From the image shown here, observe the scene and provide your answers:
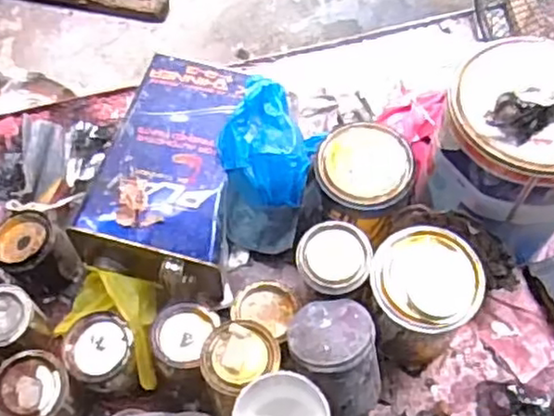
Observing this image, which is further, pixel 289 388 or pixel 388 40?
pixel 388 40

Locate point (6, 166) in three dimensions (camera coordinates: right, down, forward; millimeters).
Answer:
(-350, -53, 862)

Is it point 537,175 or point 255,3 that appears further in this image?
point 255,3

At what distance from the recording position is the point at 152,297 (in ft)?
2.387

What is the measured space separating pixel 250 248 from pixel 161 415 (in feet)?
0.693

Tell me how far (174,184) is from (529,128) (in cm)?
35.0

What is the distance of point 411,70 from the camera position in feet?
2.931

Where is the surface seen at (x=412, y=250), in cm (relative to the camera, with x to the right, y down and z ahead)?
(13.1, 4.1, 65.0)

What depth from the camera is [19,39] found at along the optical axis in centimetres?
187.6

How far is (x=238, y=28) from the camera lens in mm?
1876

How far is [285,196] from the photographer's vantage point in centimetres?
71.0

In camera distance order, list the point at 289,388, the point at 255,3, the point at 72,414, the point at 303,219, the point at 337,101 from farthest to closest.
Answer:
the point at 255,3 > the point at 337,101 > the point at 303,219 > the point at 72,414 > the point at 289,388

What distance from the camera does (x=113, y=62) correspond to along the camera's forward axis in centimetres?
181.4

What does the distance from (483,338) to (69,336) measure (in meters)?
0.451

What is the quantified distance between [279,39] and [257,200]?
1.246m

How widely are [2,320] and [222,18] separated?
1364 mm

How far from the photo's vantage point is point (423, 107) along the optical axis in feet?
2.669

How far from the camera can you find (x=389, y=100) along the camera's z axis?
879 millimetres

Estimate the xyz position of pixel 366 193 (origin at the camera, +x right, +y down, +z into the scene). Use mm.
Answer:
(92, -15, 693)

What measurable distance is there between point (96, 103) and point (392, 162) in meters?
0.422

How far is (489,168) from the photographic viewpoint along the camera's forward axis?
62.4 cm

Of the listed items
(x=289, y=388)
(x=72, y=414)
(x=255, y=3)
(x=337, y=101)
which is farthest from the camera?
(x=255, y=3)

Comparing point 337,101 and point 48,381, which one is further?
point 337,101
